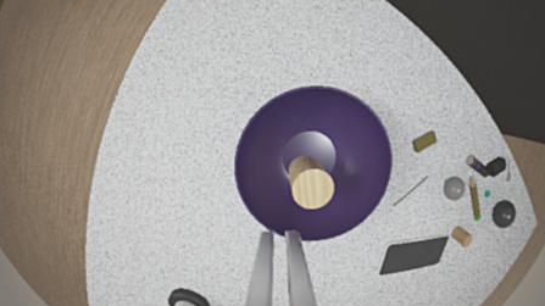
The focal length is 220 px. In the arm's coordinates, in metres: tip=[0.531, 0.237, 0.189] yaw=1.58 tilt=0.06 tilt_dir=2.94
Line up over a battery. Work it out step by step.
Battery: at (477, 166)
Going straight down, the gripper lands at: (277, 156)
Error right in the picture ≈ 0.361 m
Error up in the picture ≈ -0.015 m
Picture right, in the arm's axes = (cos(yaw), sin(yaw)) = (cos(1.58), sin(1.58)) = (-0.009, 1.000)
Picture up, in the arm's axes = (-sin(yaw), cos(yaw)) = (-1.000, -0.009)
Move = error right * picture right + error up * picture up = 0.361 * (-0.009, 1.000) + (-0.015) * (-1.000, -0.009) = (0.012, 0.361) m
Target = tip + move = (0.531, 0.237) + (0.012, 0.361) = (0.543, 0.598) m
Distance to move = sqrt(0.012^2 + 0.361^2) = 0.361 m
Lined up to begin with (within 0.02 m)? 0.361 >= 0.02, so no
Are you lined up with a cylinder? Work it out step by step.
Cylinder: at (310, 182)
Going straight down, the gripper lands at: (277, 156)
Error right in the picture ≈ 0.034 m
Error up in the picture ≈ -0.012 m
Picture right, in the arm's axes = (cos(yaw), sin(yaw)) = (cos(1.58), sin(1.58)) = (-0.009, 1.000)
Picture up, in the arm's axes = (-sin(yaw), cos(yaw)) = (-1.000, -0.009)
Move = error right * picture right + error up * picture up = 0.034 * (-0.009, 1.000) + (-0.012) * (-1.000, -0.009) = (0.012, 0.034) m
Target = tip + move = (0.531, 0.237) + (0.012, 0.034) = (0.543, 0.271) m
Distance to move = sqrt(0.012^2 + 0.034^2) = 0.036 m
Lined up (within 0.02 m)? 0.036 >= 0.02, so no
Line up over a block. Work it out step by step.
Block: at (424, 142)
Going straight down, the gripper lands at: (277, 156)
Error right in the picture ≈ 0.223 m
Error up in the picture ≈ 0.023 m
Picture right, in the arm's axes = (cos(yaw), sin(yaw)) = (cos(1.58), sin(1.58)) = (-0.009, 1.000)
Picture up, in the arm's axes = (-sin(yaw), cos(yaw)) = (-1.000, -0.009)
Move = error right * picture right + error up * picture up = 0.223 * (-0.009, 1.000) + 0.023 * (-1.000, -0.009) = (-0.025, 0.223) m
Target = tip + move = (0.531, 0.237) + (-0.025, 0.223) = (0.506, 0.460) m
Distance to move = sqrt((-0.025)^2 + 0.223^2) = 0.224 m
Lined up to begin with (within 0.02 m)? 0.224 >= 0.02, so no
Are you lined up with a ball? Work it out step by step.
Ball: at (454, 188)
Going straight down, the gripper lands at: (277, 156)
Error right in the picture ≈ 0.286 m
Error up in the picture ≈ -0.047 m
Picture right, in the arm's axes = (cos(yaw), sin(yaw)) = (cos(1.58), sin(1.58)) = (-0.009, 1.000)
Picture up, in the arm's axes = (-sin(yaw), cos(yaw)) = (-1.000, -0.009)
Move = error right * picture right + error up * picture up = 0.286 * (-0.009, 1.000) + (-0.047) * (-1.000, -0.009) = (0.044, 0.286) m
Target = tip + move = (0.531, 0.237) + (0.044, 0.286) = (0.575, 0.523) m
Distance to move = sqrt(0.044^2 + 0.286^2) = 0.289 m
Lined up (within 0.02 m)? 0.289 >= 0.02, so no
